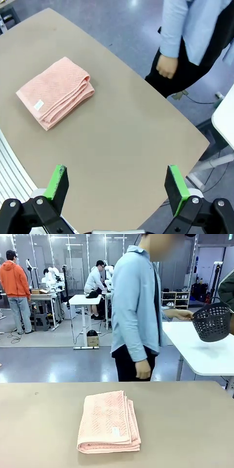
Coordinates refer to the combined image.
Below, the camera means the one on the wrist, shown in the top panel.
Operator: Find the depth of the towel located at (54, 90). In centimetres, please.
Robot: 62.9 centimetres
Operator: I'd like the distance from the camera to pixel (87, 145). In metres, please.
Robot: 0.617 metres
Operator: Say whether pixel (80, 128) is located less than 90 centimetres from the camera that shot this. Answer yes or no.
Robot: Yes
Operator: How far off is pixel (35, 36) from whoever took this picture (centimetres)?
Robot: 81.6 centimetres
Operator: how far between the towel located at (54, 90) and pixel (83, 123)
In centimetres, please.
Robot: 16.5 centimetres
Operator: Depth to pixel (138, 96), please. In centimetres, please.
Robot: 71.1 centimetres
